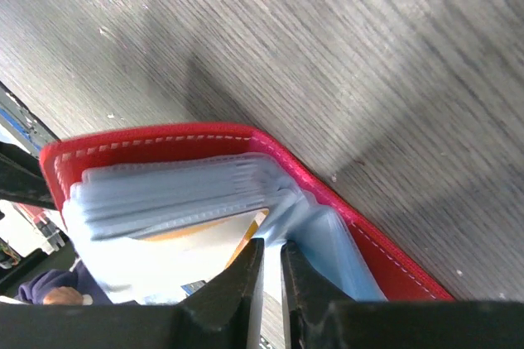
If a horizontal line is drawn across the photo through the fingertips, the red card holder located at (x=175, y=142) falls above it.
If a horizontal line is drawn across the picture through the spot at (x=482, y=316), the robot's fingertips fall above it.
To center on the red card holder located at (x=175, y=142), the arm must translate left.
